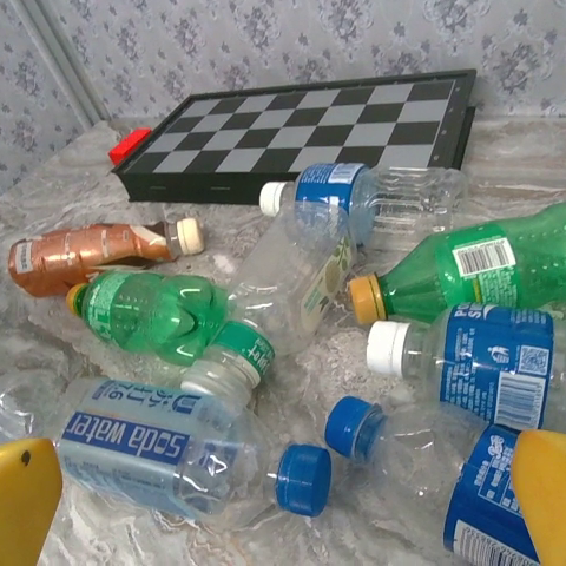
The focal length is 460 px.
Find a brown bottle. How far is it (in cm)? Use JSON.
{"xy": [91, 254], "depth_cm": 39.0}
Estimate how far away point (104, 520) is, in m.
0.27
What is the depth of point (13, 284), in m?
0.47
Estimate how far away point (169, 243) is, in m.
0.41
